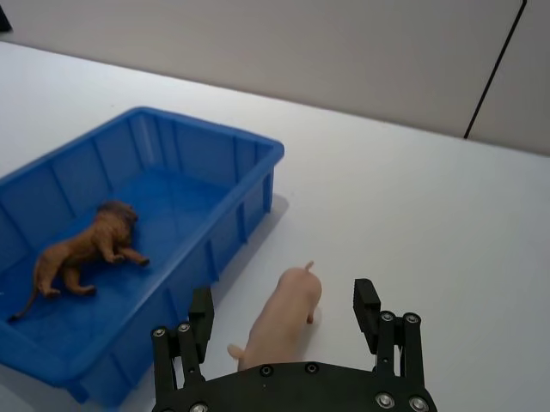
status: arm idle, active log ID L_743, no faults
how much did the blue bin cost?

Can't tell from the photo.

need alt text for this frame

Robot gripper near a toy pig, beside a blue bin with a toy lion inside.

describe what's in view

A black two-finger gripper is over a white table with a pink toy pig between its fingers, next to a blue plastic bin holding a brown toy lion.

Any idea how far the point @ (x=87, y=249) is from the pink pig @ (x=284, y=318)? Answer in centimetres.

16.7 centimeters

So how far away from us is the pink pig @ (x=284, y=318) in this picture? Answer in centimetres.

20.4 centimeters

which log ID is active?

The active log ID is L_743.

